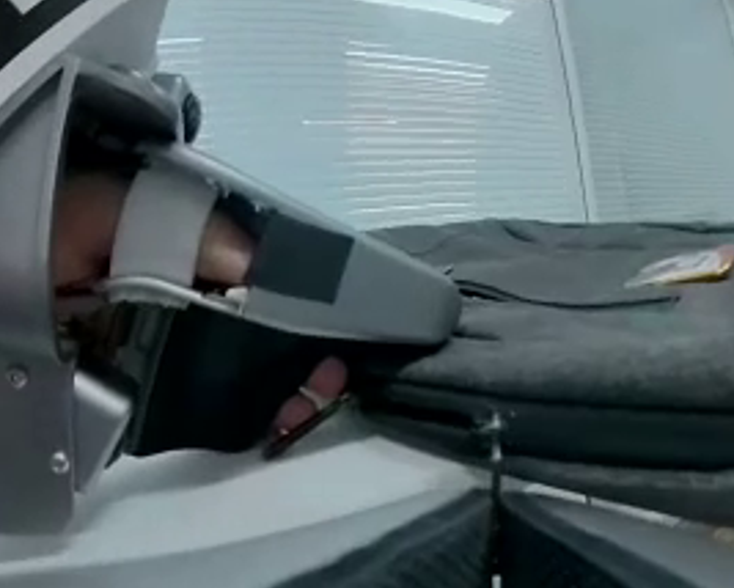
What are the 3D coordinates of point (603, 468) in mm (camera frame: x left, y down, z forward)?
(-56, 45, 87)

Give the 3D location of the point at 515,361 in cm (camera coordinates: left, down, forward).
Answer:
(-4.1, 1.9, 11.0)

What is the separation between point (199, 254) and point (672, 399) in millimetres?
118

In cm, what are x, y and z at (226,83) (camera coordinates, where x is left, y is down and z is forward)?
(25.2, -34.9, 68.3)

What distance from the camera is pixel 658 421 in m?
0.076

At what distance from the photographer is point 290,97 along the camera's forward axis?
0.713 m

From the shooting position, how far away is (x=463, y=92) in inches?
31.52

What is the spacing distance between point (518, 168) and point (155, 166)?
85.8cm

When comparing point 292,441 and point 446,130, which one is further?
point 446,130

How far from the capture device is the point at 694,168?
1.030 m

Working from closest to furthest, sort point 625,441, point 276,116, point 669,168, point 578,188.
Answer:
point 625,441 → point 276,116 → point 578,188 → point 669,168

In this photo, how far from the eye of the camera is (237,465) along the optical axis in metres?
0.136

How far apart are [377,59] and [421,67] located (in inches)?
3.64

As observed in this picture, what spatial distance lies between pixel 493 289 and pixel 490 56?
80.7cm

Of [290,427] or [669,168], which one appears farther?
[669,168]

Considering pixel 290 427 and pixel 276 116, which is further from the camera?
pixel 276 116

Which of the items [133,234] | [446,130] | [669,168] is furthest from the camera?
[669,168]

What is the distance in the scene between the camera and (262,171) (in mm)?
704

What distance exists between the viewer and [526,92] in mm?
843

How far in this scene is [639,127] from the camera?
3.116ft

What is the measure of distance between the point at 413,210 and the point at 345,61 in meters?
0.310

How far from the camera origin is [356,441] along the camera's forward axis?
141 millimetres

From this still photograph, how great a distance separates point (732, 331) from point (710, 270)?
150 mm
